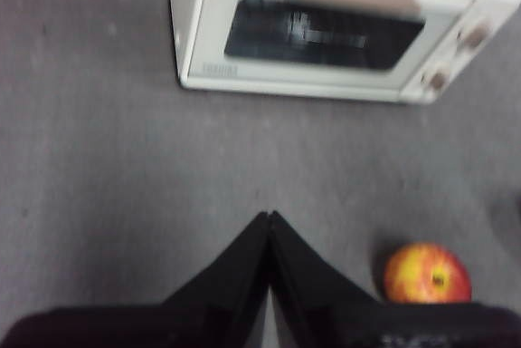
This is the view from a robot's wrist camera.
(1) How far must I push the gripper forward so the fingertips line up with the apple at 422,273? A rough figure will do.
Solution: Roughly 0.20 meters ahead of the tips.
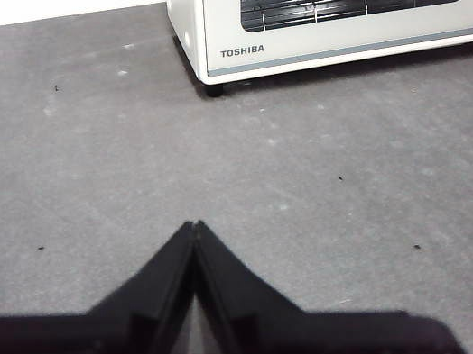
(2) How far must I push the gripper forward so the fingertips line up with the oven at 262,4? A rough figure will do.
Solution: Roughly 0.28 meters ahead of the tips.
